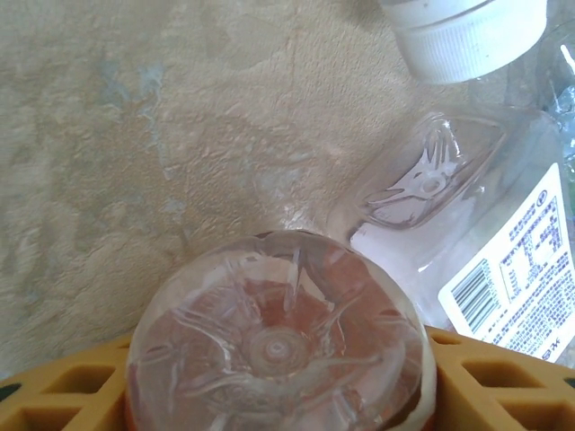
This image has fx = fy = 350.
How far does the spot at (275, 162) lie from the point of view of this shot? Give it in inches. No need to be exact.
4

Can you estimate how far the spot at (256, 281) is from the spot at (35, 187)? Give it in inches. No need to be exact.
2

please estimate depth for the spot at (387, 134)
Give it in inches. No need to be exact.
5

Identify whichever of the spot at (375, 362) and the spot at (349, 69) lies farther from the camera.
spot at (349, 69)

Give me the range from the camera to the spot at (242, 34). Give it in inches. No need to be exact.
3

